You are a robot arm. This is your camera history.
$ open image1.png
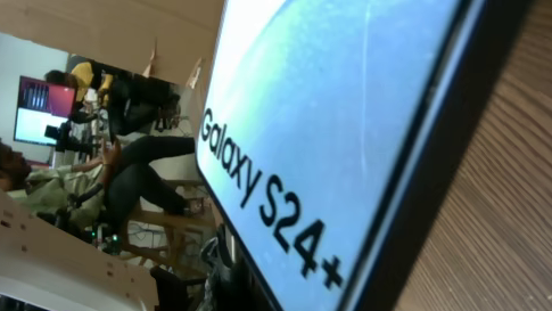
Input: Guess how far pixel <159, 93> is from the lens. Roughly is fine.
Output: 3.2 m
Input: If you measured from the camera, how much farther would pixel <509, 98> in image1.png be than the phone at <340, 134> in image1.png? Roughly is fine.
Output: 0.2 m
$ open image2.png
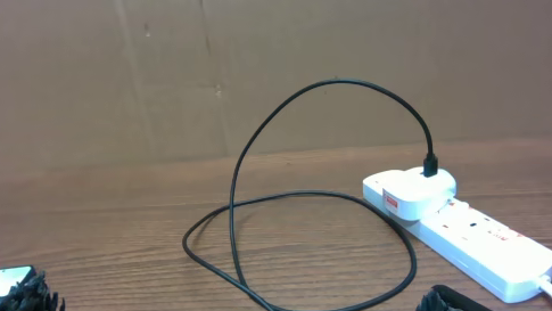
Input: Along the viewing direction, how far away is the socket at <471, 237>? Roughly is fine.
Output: 0.4 m
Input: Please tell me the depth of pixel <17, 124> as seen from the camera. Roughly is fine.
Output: 0.7 m
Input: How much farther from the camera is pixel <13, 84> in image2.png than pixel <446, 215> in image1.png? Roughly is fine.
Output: 0.4 m
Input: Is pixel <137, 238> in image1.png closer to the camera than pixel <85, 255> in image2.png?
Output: no
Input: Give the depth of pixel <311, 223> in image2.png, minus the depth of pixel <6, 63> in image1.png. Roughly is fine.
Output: -2.7 m
